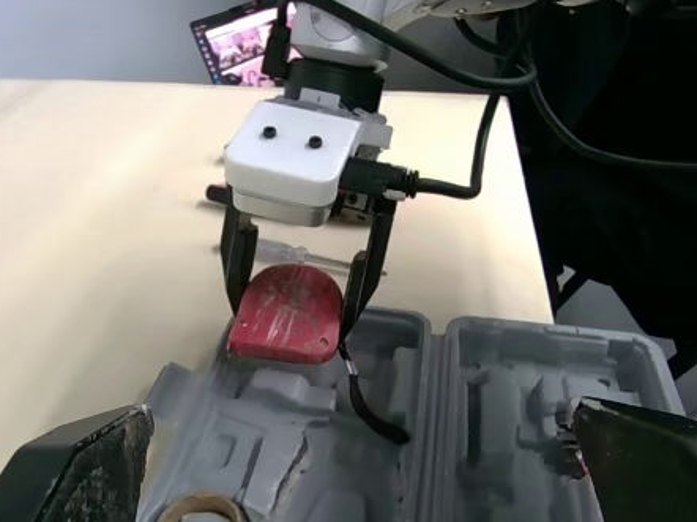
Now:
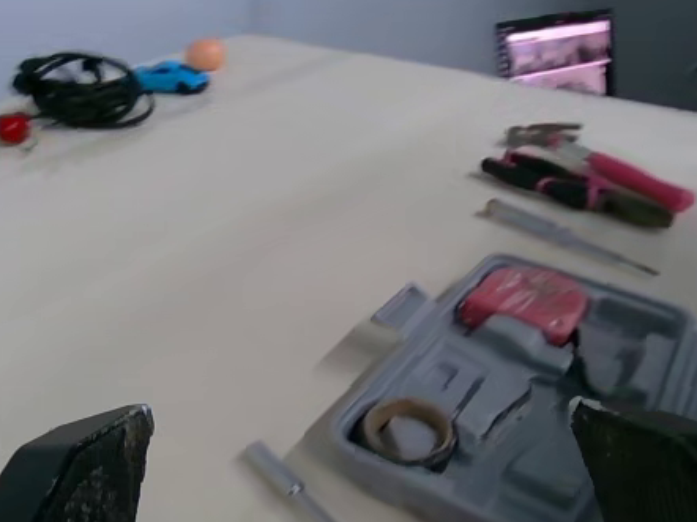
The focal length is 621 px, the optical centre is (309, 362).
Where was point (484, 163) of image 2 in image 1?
[209, 190]
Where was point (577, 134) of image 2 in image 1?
hidden
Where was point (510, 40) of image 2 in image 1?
[208, 36]
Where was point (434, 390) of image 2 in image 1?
[217, 469]
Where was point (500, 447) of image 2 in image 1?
[289, 512]
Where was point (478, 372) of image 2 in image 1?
[255, 435]
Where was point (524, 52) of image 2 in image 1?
[226, 45]
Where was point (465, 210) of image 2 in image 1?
[201, 247]
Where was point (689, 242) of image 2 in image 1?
[407, 232]
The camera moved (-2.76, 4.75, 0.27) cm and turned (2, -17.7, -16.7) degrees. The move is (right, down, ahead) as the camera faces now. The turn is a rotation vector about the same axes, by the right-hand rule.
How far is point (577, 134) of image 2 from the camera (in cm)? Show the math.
Same point in image 1: hidden, so can't triangulate
Depth by eye ≈ 59.0 cm
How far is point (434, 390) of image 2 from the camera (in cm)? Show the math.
Same point in image 1: (217, 469)
Lens distortion: small
Corrected for the turn = (217, 469) rotated by (-2, 17.7, 16.7) degrees = (377, 488)
Shift in y = 488 − 390 = 98 px
Pixels from centre = 488 − 362 = 126 px
Depth = (focal length × move down − pixels from centre × move ahead) / shift = (621 × 4.75 − 126 × 0.27) / 98 = (2949.75 − 34.02) / 98 = 2915.73 / 98 = 29.8 cm
